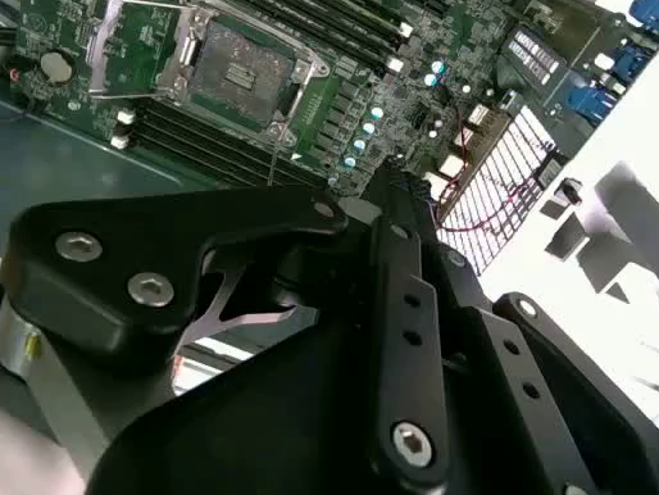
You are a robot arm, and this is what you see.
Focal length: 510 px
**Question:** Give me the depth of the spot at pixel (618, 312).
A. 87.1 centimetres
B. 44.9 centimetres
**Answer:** B.

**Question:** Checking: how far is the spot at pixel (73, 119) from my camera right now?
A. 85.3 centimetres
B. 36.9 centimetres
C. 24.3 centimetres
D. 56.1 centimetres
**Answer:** B.

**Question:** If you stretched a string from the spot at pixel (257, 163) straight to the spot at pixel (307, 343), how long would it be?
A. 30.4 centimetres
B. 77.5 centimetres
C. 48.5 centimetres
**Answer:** A.

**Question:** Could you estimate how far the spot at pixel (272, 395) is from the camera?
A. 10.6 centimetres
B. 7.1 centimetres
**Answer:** B.

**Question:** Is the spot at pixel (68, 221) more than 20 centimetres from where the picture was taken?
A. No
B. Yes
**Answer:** A.

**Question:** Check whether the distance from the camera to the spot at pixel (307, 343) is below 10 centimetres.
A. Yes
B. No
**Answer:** A.

